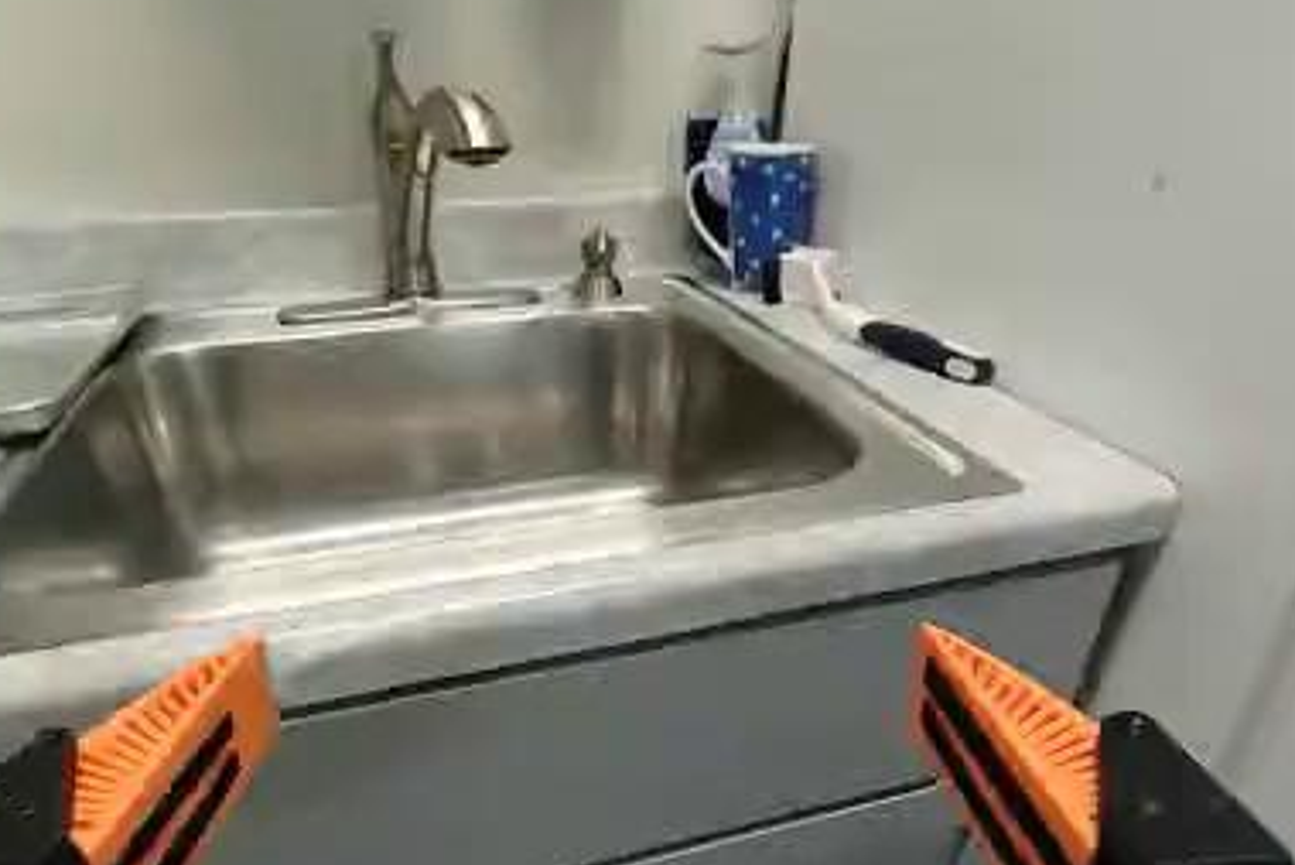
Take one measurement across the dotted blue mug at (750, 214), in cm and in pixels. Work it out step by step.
Actual size: about 14.3 cm
Opposite edges: (750, 141), (750, 288)
Size in pixels = 288 - 141 = 147 px
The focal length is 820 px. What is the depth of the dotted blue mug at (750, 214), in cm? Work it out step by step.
Depth = focal length * actual size / size in pixels = 820 * 14.3 / 147 = 79.8 cm
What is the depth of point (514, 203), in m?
0.891
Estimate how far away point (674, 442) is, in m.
0.843
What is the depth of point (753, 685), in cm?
45.2
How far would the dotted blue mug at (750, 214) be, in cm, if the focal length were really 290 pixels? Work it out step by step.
Depth = focal length * actual size / size in pixels = 290 * 14.3 / 147 = 28.2 cm
